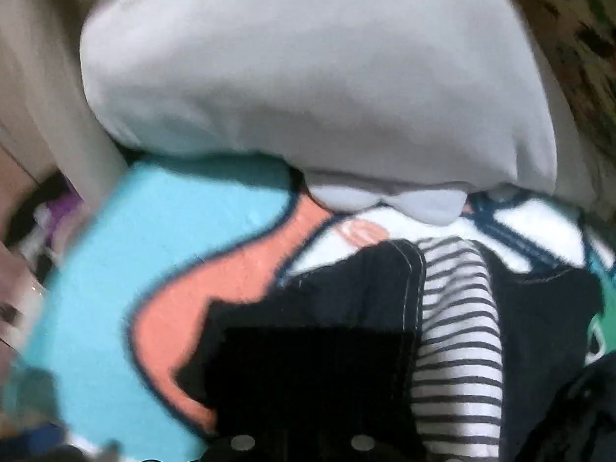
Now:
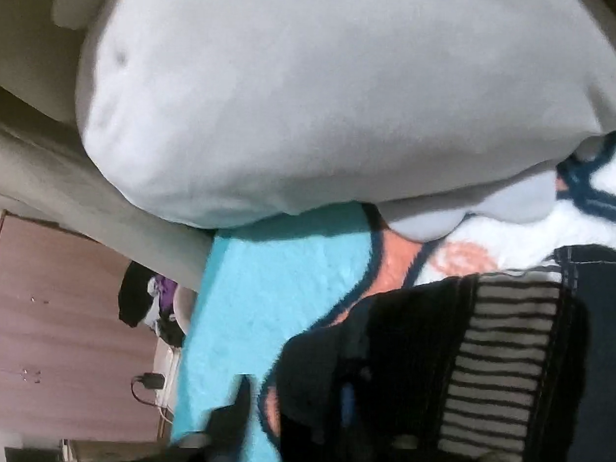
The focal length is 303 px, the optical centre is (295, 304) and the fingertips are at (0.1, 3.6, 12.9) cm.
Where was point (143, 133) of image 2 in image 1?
[164, 25]
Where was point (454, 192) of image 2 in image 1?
[376, 180]
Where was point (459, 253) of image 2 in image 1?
[363, 228]
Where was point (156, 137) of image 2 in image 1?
[172, 32]
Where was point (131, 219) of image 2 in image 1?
[77, 116]
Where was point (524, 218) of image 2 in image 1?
[428, 218]
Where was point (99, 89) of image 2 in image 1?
out of view
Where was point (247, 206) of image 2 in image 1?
[206, 124]
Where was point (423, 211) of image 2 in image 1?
[344, 186]
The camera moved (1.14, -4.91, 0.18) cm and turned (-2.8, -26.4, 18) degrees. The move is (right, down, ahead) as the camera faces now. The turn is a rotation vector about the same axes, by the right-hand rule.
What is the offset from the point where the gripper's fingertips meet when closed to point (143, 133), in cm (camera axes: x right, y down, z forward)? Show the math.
Match in image 1: (164, 25)
Lens distortion: too large to triangulate
Depth by eye ≈ 12.0 cm
Right of the camera ≈ -7.6 cm
Down from the camera ≈ -8.6 cm
From the fingertips = (right, down, depth) - fingertips = (-7.6, -8.6, 12.0) - (0.1, 3.6, 12.9) = (-7.7, -12.2, -0.9) cm
Would closing now pinch that exact spot? no
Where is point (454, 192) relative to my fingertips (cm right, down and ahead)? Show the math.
Match in image 1: (376, 180)
Lens distortion: large, but it has little effect on this depth
With the camera's turn undone = (376, 180) rotated by (2.8, 26.4, -18) degrees = (499, 80)
Shift in y = 80 - 192 = -112 px
Pixels from centre = 80 - 304 = -224 px
Depth = (focal length × move down - pixels from centre × move ahead) / shift = (303 × (-4.91) - (-224) × 0.18) / (-112) = (-1487.73 - (-40.32)) / (-112) = -1447.41 / (-112) = 12.9 cm
Right of the camera ≈ 8.0 cm
Down from the camera ≈ -5.6 cm
From the fingertips = (right, down, depth) - fingertips = (8.0, -5.6, 12.9) - (0.1, 3.6, 12.9) = (7.9, -9.2, 0.0) cm
Would closing now pinch that exact spot? no
